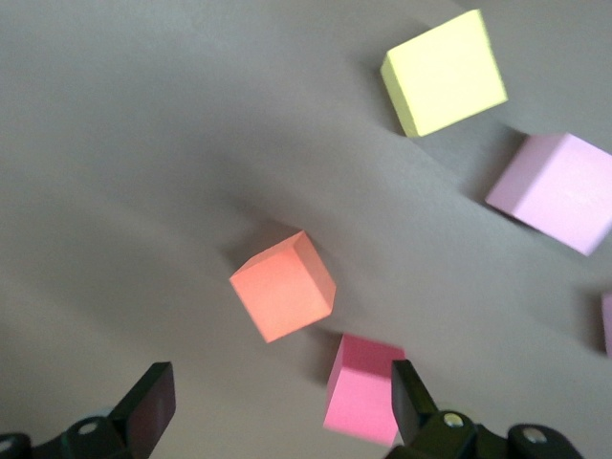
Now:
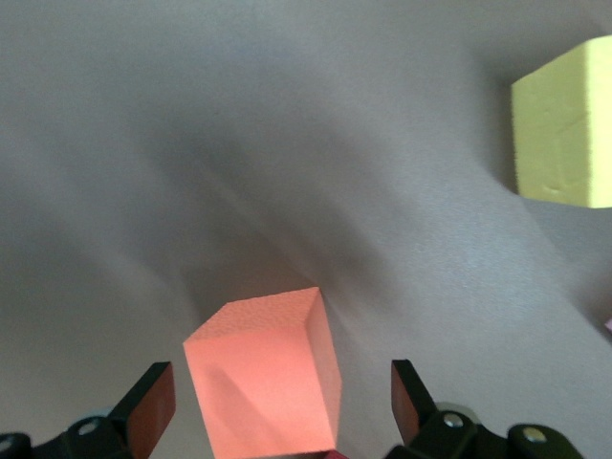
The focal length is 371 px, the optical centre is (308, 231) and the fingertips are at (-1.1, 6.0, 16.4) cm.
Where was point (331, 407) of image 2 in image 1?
[324, 291]
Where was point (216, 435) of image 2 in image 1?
[261, 323]
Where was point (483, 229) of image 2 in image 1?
[393, 164]
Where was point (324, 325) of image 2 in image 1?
[313, 251]
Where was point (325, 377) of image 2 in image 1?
[317, 276]
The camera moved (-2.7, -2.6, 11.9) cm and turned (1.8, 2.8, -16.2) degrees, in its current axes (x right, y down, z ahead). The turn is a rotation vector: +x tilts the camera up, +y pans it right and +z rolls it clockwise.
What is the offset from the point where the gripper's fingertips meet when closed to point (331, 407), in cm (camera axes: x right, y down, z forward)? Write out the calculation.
Match in image 1: (324, 291)
Lens distortion: small
Corrected for the turn = (324, 291) rotated by (-1.8, -2.8, 16.2) degrees = (287, 302)
Shift in y = 302 - 407 = -105 px
Pixels from centre = 302 - 231 = 71 px
Depth = (focal length × move down - pixels from centre × move ahead) / shift = (371 × (-2.6) - 71 × 11.9) / (-105) = (-964.6 - 844.9) / (-105) = -1809.5 / (-105) = 17.2 cm
Right of the camera = (x - centre x) × depth / focal length = (331 - 308) × 17.2 / 371 = 1.1 cm
Down from the camera = (y - centre y) × depth / focal length = (407 - 231) × 17.2 / 371 = 8.2 cm
From the fingertips = (right, down, depth) - fingertips = (1.1, 8.2, 17.2) - (-1.1, 6.0, 16.4) = (2.2, 2.2, 0.8) cm
Would the fingertips close on that exact spot? no
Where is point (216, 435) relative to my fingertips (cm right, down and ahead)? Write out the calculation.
Match in image 1: (261, 323)
Lens distortion: small
Corrected for the turn = (261, 323) rotated by (-1.8, -2.8, 16.2) degrees = (216, 317)
Shift in y = 317 - 435 = -118 px
Pixels from centre = 317 - 231 = 86 px
Depth = (focal length × move down - pixels from centre × move ahead) / shift = (371 × (-2.6) - 86 × 11.9) / (-118) = (-964.6 - 1023.4) / (-118) = -1988 / (-118) = 16.8 cm
Right of the camera ≈ -4.2 cm
Down from the camera ≈ 9.4 cm
From the fingertips = (right, down, depth) - fingertips = (-4.2, 9.4, 16.8) - (-1.1, 6.0, 16.4) = (-3.1, 3.4, 0.4) cm
Would the fingertips close on that exact spot? no
